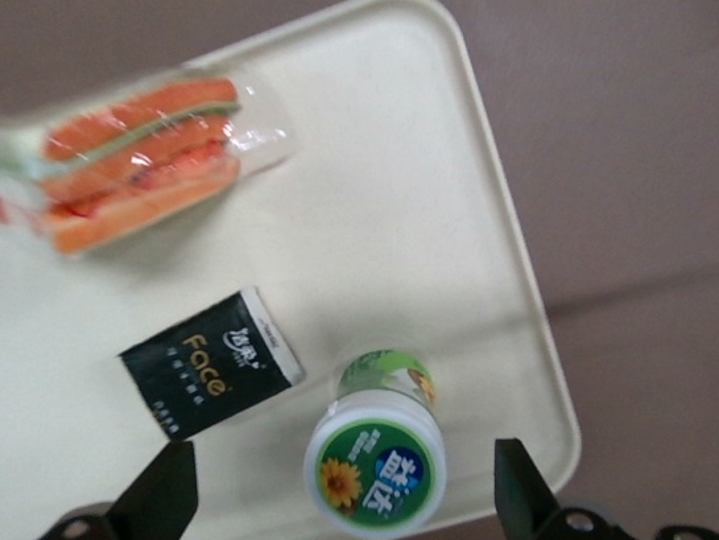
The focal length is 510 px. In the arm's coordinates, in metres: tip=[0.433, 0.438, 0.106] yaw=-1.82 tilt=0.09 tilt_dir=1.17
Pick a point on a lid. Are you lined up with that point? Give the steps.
Lid: pixel (374, 466)
Where the gripper would land: (363, 405)
Gap right in the picture ≈ 0.003 m
Gap up in the picture ≈ -0.022 m
Picture right, in the arm's axes = (cos(yaw), sin(yaw)) = (cos(-1.82), sin(-1.82)) = (-0.247, -0.969)
Picture up, in the arm's axes = (-sin(yaw), cos(yaw)) = (0.969, -0.247)
Move = gap right × picture right + gap up × picture up = 0.003 × (-0.247, -0.969) + (-0.022) × (0.969, -0.247) = (-0.022, 0.003) m
Goal = tip + move = (0.433, 0.438) + (-0.022, 0.003) = (0.411, 0.441) m
Length of the move = √((-0.022)² + 0.003²) = 0.022 m
Lined up (within 0.02 m)? 0.022 ≥ 0.02, so no
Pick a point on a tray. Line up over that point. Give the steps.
Tray: pixel (374, 242)
Where the gripper would land: (363, 405)
Gap right in the picture ≈ -0.004 m
Gap up in the picture ≈ 0.056 m
Picture right, in the arm's axes = (cos(yaw), sin(yaw)) = (cos(-1.82), sin(-1.82)) = (-0.247, -0.969)
Picture up, in the arm's axes = (-sin(yaw), cos(yaw)) = (0.969, -0.247)
Move = gap right × picture right + gap up × picture up = -0.004 × (-0.247, -0.969) + 0.056 × (0.969, -0.247) = (0.055, -0.010) m
Goal = tip + move = (0.433, 0.438) + (0.055, -0.010) = (0.488, 0.428) m
Length of the move = √(0.055² + (-0.010)²) = 0.056 m
Lined up to begin with (within 0.02 m)? 0.056 ≥ 0.02, so no
